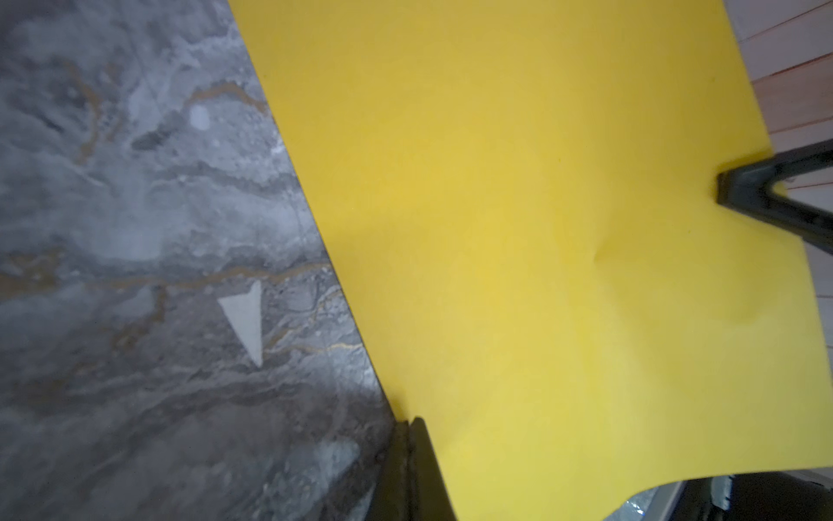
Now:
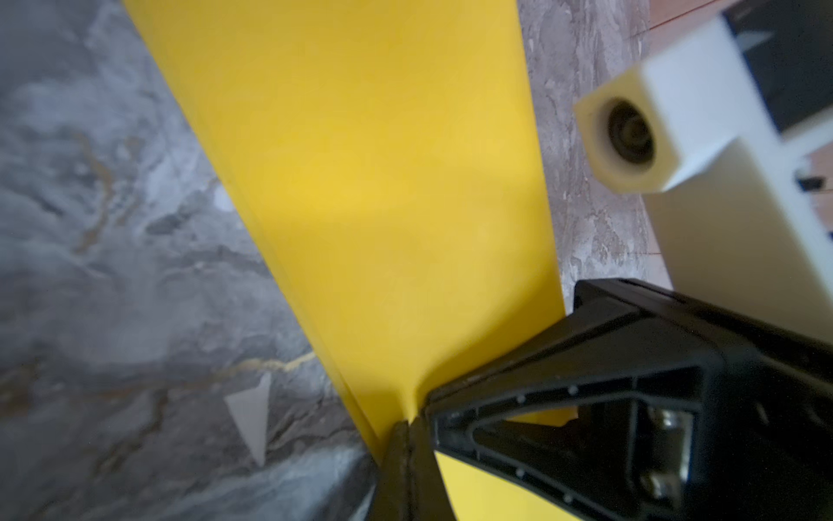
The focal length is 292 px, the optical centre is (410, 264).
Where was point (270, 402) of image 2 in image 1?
[262, 309]
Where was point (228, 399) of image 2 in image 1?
[221, 301]
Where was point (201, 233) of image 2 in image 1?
[181, 149]
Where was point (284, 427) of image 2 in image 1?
[279, 334]
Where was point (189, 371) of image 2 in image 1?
[183, 272]
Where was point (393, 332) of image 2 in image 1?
[386, 253]
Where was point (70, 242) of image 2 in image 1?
[71, 154]
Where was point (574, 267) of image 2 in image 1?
hidden
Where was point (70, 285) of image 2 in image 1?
[76, 190]
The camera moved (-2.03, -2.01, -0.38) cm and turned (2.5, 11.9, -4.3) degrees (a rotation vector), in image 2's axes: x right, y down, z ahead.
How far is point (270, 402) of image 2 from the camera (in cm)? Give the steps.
Same point in image 1: (262, 309)
Lens distortion: small, but non-square pixels can throw off triangulation
Estimated depth ≈ 6.9 cm
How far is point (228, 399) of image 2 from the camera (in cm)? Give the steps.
Same point in image 1: (221, 301)
Lens distortion: small, but non-square pixels can throw off triangulation
Estimated depth ≈ 6.3 cm
